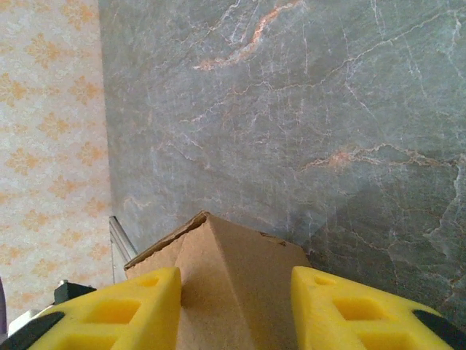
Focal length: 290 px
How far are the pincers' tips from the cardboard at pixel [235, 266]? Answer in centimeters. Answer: 0.6 cm
